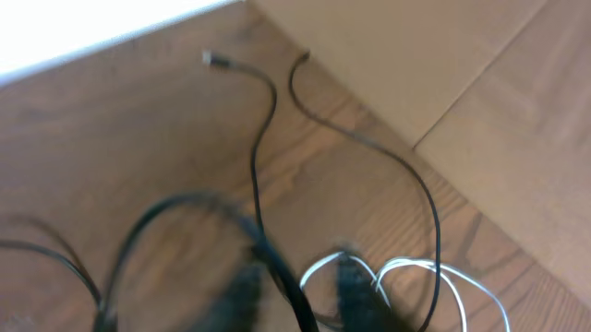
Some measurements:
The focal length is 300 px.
<question>Now find how far the spot at pixel 518,116 is from the spot at pixel 404,144. In millimeters, please. A rough figure will do. Digits only.</question>
<answer>148</answer>
<question>What's the z-distance of the spot at pixel 294,255 from the camera in millimeters? A rough figure will do. Digits only.</question>
<answer>336</answer>
<question>the spot at pixel 337,82 further than 280 millimeters from cam
(yes/no)</question>
<answer>yes</answer>
<question>Quick one: depth of the spot at pixel 518,116 in millimeters? A rough figure will do. Digits only.</question>
<answer>312</answer>
<question>Give the 3D distance separating the spot at pixel 294,255 and the spot at pixel 565,266. In millimeters, please. A rough figure will do. Digits only.</question>
<answer>325</answer>
<question>Any idea how far the spot at pixel 341,171 is from the spot at pixel 337,82 in millimeters? A rough figure will do. Digits only.</question>
<answer>163</answer>
<question>Say which is more distant from the camera: the spot at pixel 95,269 or the spot at pixel 404,144.</question>
<answer>spot at pixel 404,144</answer>
